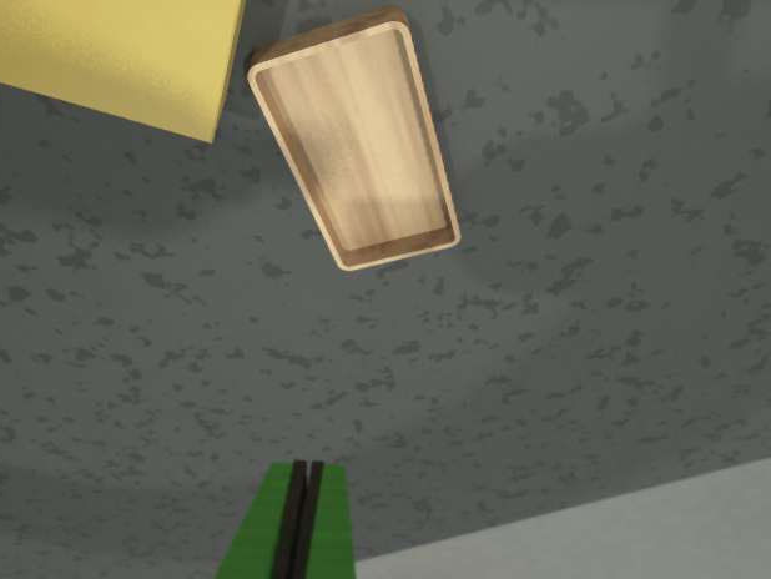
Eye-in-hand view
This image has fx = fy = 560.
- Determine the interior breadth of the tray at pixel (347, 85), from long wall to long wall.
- 1.5 inches
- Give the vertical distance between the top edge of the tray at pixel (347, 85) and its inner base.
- 0.3 inches
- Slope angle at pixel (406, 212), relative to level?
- 0 degrees
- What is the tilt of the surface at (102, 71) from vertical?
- 90 degrees
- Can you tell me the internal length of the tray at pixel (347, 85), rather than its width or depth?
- 2.8 inches
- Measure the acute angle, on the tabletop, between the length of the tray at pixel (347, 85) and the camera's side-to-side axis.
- 74 degrees
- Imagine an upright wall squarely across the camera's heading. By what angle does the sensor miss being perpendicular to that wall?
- 47 degrees
